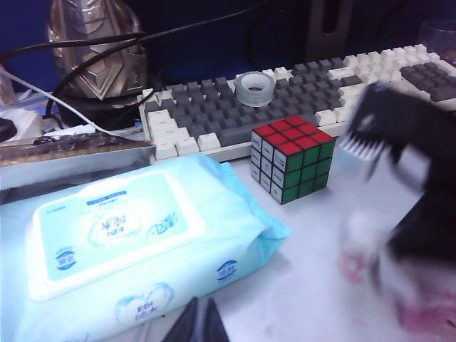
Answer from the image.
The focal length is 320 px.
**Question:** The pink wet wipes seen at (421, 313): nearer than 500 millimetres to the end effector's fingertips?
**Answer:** Yes.

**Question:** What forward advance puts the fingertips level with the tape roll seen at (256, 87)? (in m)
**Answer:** Roughly 0.347 metres.

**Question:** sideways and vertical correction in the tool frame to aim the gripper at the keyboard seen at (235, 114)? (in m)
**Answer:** 0.008 metres right; 0.045 metres down.

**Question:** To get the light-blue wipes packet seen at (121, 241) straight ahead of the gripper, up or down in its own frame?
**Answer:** Down.

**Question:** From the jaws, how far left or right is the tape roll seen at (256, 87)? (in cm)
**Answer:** 3.5 centimetres right.

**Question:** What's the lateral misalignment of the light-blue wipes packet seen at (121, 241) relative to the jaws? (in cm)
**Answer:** 6.3 centimetres left.

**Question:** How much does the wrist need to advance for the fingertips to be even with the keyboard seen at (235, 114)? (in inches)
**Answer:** Roughly 11.8 inches.

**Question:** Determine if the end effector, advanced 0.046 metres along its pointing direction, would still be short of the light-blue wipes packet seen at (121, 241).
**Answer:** Yes.

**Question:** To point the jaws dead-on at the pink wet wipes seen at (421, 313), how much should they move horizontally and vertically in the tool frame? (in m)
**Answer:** 0.135 metres right; 0.112 metres down.

